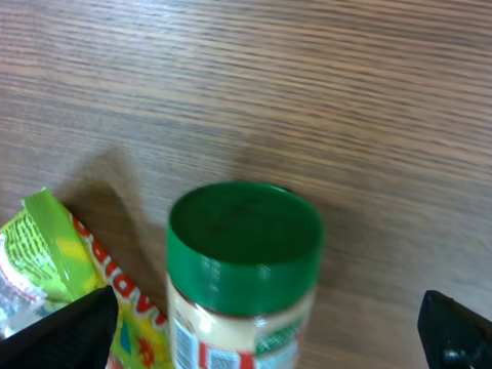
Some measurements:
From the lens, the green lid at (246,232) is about 13.0 centimeters away.
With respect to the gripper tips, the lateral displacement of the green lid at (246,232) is 0.8 centimeters left.
